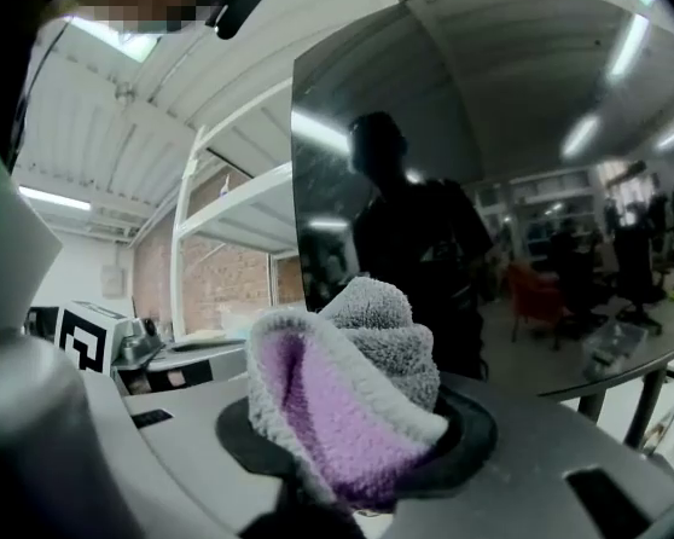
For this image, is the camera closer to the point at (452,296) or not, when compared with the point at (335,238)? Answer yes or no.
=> yes
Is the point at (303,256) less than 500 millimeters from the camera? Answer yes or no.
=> yes
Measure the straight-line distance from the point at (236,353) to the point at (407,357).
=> About 173 millimeters, straight-line.
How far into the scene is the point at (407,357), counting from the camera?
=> Estimated at 62 millimeters.
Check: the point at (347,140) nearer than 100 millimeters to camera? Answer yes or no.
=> no
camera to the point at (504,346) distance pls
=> Somewhere near 123 millimeters.
